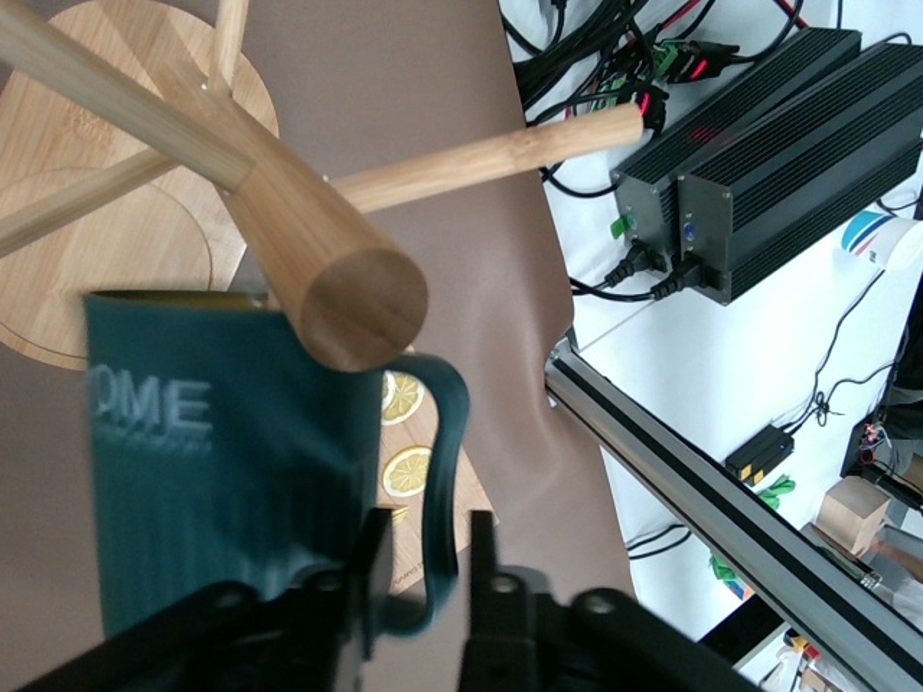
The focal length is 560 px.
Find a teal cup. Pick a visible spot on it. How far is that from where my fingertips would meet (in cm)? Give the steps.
Where the fingertips would meet: at (431, 563), depth ~ 16.4 cm
Teal cup: at (235, 447), depth ~ 11.6 cm
Ahead = object depth - fingertip depth = 11.6 - 16.4 = -4.8 cm
Right of the fingertips ~ -3.8 cm
Down from the fingertips ~ -4.2 cm
Distance = sqrt(ahead**2 + right**2 + down**2) = sqrt((-4.8)**2 + (-3.8)**2 + (-4.2)**2) = 7.4 cm
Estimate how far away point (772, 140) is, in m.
0.432
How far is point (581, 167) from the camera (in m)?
0.487
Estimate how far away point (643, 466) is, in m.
0.463
